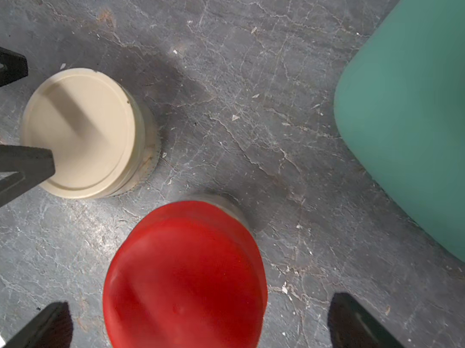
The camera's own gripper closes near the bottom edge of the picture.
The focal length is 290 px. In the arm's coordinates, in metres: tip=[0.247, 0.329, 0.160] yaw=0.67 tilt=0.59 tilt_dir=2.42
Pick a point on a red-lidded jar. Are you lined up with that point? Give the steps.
Red-lidded jar: pixel (185, 295)
Going straight down, the gripper lands at: (199, 308)
Gap right in the image ~ -0.006 m
Gap up in the image ~ 0.004 m
Image right, in the arm's axes = (cos(yaw), sin(yaw)) = (cos(0.67), sin(0.67)) = (0.784, 0.621)
Image up, in the arm's axes = (-sin(yaw), cos(yaw)) = (-0.621, 0.784)
Move = gap right * image right + gap up * image up = -0.006 * (0.784, 0.621) + 0.004 * (-0.621, 0.784) = (-0.007, -0.001) m
New position = tip + move = (0.247, 0.329) + (-0.007, -0.001) = (0.240, 0.328) m
Length of the move = sqrt((-0.007)**2 + (-0.001)**2) = 0.007 m
Lined up (within 0.02 m)? 0.007 < 0.02, so yes
